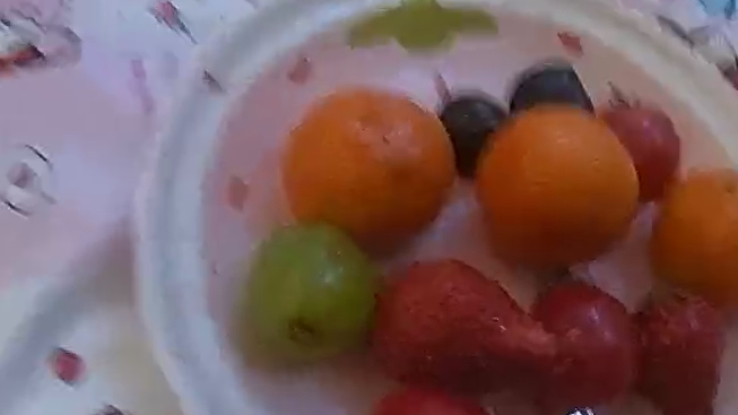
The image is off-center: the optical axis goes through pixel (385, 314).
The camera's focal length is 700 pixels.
- pos of the green grape relative to cam, x right, y down, z forward, in centimeters
= (-1.9, 0.2, 15.3)
